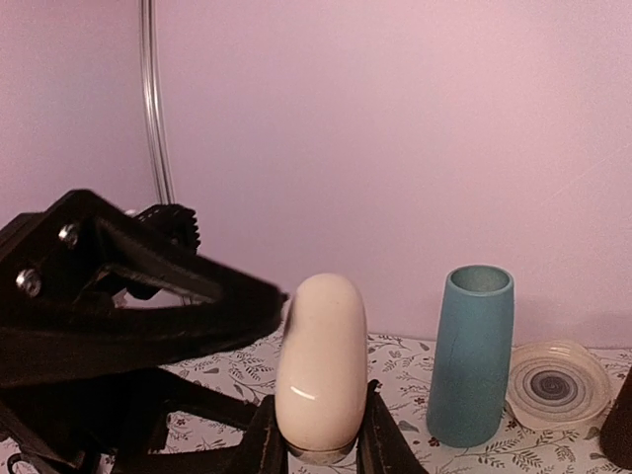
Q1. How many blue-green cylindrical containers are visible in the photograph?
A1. One

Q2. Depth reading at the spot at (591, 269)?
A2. about 40.6 centimetres

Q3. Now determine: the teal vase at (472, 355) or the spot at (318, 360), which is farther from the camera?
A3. the teal vase

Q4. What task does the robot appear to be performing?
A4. Gripping a smooth, rounded object

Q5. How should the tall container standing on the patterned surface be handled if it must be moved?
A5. Grasp it gently around its sides and keep it upright so that it does not tip over.

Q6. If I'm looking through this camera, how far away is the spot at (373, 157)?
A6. about 53.6 centimetres

